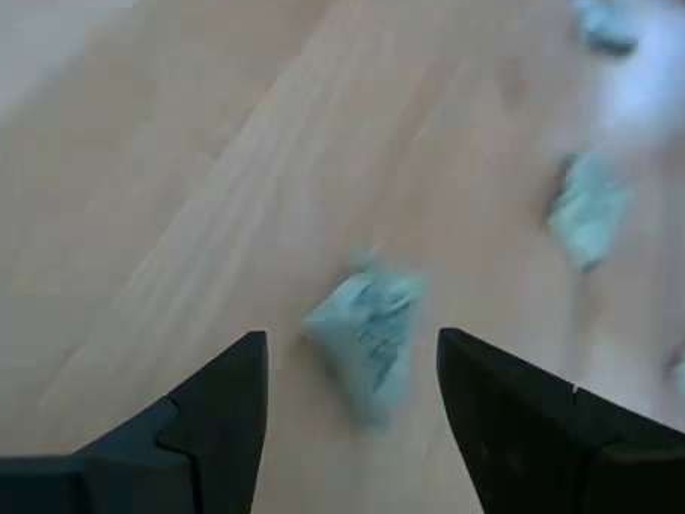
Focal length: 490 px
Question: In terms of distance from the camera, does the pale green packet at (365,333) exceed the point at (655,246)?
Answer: no

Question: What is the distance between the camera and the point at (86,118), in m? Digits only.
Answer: 0.117

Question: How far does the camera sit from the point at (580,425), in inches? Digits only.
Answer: 2.6

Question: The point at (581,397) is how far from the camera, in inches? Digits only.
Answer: 2.9

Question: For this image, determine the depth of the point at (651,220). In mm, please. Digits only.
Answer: 232

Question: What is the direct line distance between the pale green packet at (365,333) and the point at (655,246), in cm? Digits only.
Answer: 16.6

